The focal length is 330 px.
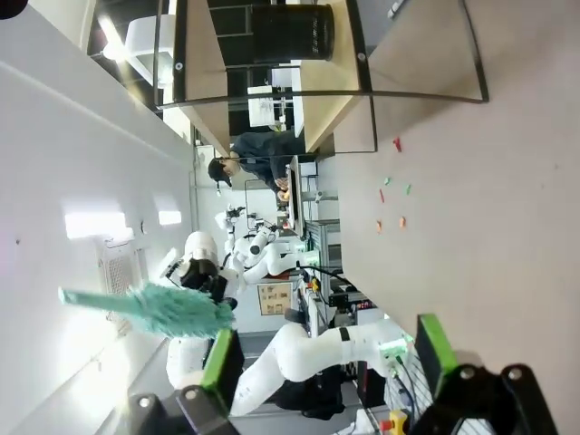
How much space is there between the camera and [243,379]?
2.860ft

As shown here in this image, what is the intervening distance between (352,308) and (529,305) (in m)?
2.232

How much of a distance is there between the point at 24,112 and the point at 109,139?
1207 millimetres

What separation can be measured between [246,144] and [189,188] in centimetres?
340.4

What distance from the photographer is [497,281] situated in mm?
326

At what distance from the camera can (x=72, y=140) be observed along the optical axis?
6.844ft

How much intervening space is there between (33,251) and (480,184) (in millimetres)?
2214

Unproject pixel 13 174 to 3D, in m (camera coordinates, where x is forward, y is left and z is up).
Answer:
(1.442, 1.576, 0.309)

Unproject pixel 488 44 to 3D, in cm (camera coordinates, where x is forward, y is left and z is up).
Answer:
(27.7, -23.0, 20.4)

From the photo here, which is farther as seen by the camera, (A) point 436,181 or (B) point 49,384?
(B) point 49,384

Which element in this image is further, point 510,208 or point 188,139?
point 188,139

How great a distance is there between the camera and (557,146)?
214mm

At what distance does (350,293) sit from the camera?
2421mm

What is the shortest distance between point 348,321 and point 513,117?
91.92 inches

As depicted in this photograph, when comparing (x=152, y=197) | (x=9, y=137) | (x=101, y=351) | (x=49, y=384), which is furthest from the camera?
(x=152, y=197)

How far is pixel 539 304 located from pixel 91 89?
3043mm

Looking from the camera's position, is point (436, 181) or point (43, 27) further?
point (43, 27)

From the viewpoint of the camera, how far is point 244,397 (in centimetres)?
84.1

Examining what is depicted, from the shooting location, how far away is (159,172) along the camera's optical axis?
3.980 metres

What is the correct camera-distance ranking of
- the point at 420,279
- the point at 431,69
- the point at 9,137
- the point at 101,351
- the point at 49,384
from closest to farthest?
1. the point at 431,69
2. the point at 420,279
3. the point at 9,137
4. the point at 49,384
5. the point at 101,351

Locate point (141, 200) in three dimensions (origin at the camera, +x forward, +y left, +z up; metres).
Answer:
(3.442, 1.580, 0.297)

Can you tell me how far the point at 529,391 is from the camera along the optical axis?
68 millimetres

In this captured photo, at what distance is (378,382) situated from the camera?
2.037 m
